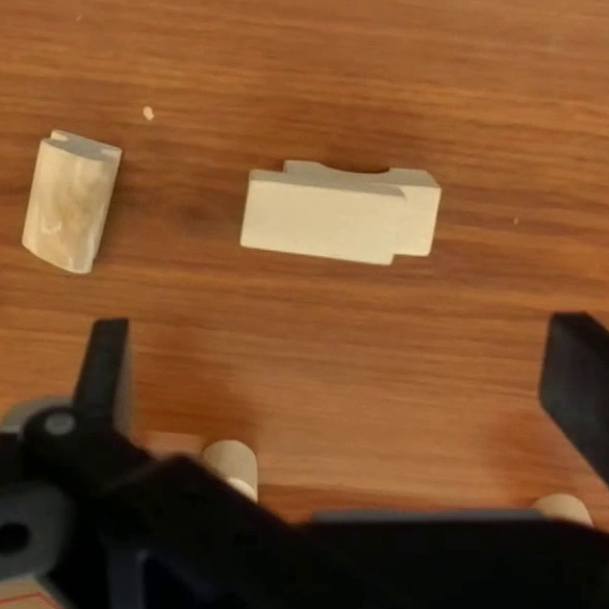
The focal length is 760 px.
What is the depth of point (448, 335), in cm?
36.3
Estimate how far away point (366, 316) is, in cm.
36.2
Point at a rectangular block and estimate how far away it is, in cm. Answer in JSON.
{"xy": [322, 217], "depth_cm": 29.7}
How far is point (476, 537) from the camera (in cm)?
9.2
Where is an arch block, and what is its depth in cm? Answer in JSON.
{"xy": [420, 219], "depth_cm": 30.6}
